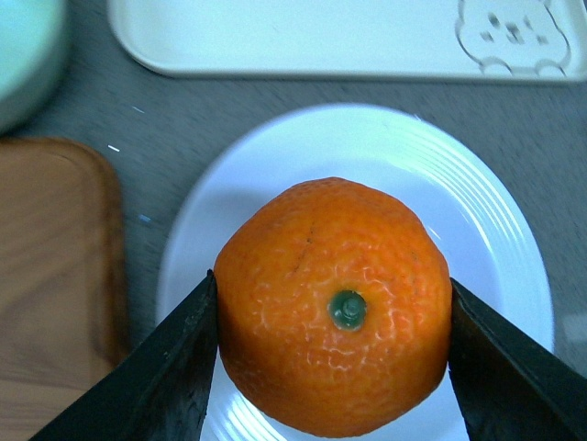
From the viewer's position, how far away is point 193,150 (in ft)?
0.740

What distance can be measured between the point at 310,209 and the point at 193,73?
7.06 inches

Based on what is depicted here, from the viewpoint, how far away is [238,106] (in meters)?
0.241

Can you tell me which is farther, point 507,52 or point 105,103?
point 507,52

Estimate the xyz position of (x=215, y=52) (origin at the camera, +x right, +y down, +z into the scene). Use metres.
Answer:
(-0.051, -0.114, 0.241)

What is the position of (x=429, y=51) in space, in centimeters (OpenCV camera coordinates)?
(10.8, -13.7, 28.7)

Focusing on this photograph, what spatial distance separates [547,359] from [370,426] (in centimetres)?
4.1

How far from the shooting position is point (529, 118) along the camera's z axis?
29.3 centimetres

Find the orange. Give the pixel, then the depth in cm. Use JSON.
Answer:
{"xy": [335, 294], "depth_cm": 8.3}

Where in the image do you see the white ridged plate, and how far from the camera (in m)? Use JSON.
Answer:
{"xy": [481, 231], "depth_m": 0.223}

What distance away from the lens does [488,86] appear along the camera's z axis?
11.51 inches

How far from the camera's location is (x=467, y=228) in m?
0.224

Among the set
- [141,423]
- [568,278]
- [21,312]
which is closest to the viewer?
[141,423]

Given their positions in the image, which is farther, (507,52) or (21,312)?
(507,52)

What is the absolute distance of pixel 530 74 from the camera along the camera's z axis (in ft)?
0.963

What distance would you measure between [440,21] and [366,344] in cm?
31.0

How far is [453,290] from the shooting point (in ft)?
0.306

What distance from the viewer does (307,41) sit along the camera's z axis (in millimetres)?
262

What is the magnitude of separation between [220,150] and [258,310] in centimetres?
16.4
